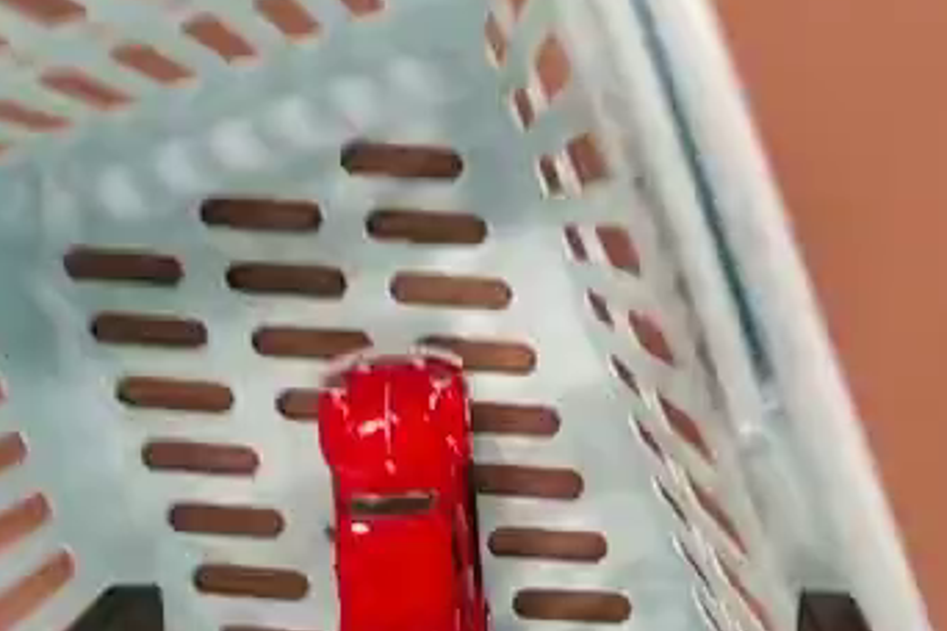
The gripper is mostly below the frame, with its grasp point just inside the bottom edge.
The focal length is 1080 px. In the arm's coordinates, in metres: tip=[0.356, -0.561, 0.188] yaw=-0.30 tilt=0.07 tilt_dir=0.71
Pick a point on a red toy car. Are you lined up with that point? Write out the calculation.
Red toy car: at (394, 438)
Going straight down, the gripper lands at: (507, 377)
Offset right in the picture ~ -0.032 m
Offset up in the picture ~ -0.011 m
Picture right, in the arm's axes = (cos(yaw), sin(yaw)) = (cos(-0.30), sin(-0.30)) = (0.955, -0.296)
Picture up, in the arm's axes = (-sin(yaw), cos(yaw)) = (0.296, 0.955)
Move = offset right * picture right + offset up * picture up = -0.032 * (0.955, -0.296) + (-0.011) * (0.296, 0.955) = (-0.034, -0.001) m
Target = tip + move = (0.356, -0.561) + (-0.034, -0.001) = (0.322, -0.562) m
Length of the move = sqrt((-0.034)**2 + (-0.001)**2) = 0.034 m
Lined up (within 0.02 m)? 0.034 >= 0.02, so no
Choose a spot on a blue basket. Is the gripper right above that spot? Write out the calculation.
Blue basket: at (186, 20)
Going straight down, the gripper lands at: (507, 377)
Offset right in the picture ~ -0.078 m
Offset up in the picture ~ 0.103 m
Picture right, in the arm's axes = (cos(yaw), sin(yaw)) = (cos(-0.30), sin(-0.30)) = (0.955, -0.296)
Picture up, in the arm's axes = (-sin(yaw), cos(yaw)) = (0.296, 0.955)
Move = offset right * picture right + offset up * picture up = -0.078 * (0.955, -0.296) + 0.103 * (0.296, 0.955) = (-0.044, 0.121) m
Target = tip + move = (0.356, -0.561) + (-0.044, 0.121) = (0.312, -0.440) m
Length of the move = sqrt((-0.044)**2 + 0.121**2) = 0.129 m
Lined up (within 0.02 m)? 0.129 >= 0.02, so no
